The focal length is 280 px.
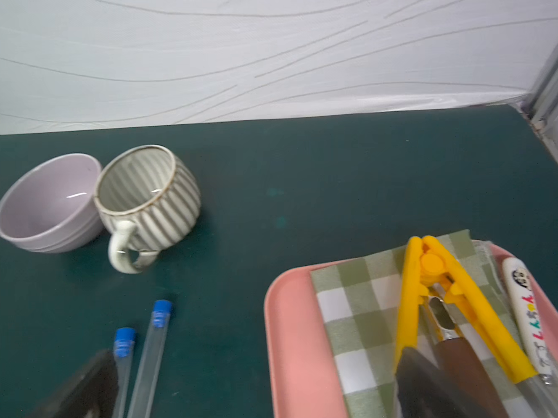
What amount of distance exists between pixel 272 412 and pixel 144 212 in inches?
7.48

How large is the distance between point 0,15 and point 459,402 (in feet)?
1.992

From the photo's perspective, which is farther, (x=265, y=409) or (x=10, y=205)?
(x=10, y=205)

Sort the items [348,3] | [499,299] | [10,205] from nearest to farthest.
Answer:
[499,299]
[10,205]
[348,3]

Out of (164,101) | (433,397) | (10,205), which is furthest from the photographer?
(164,101)

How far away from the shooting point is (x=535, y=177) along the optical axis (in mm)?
345

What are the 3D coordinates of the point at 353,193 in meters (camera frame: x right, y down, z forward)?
(0.087, -0.017, 0.349)

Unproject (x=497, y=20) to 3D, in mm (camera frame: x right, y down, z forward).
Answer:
(265, -216, 372)

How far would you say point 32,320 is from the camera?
0.277m

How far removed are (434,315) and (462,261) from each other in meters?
0.057

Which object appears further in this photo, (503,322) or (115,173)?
(115,173)

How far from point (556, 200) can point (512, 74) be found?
19.5 cm

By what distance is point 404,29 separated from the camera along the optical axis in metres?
0.374

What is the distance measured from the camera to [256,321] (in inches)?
10.51

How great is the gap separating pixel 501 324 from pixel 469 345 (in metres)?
0.025

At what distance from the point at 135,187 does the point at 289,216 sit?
178 mm

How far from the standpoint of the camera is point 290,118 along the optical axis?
0.462m

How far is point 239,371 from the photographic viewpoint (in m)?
0.243

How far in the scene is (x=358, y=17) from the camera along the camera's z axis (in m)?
0.363

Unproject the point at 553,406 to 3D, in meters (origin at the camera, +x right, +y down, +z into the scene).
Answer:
(0.172, 0.118, 0.199)

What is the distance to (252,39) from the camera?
0.379m

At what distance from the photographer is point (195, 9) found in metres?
0.352

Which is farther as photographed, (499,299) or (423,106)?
(423,106)
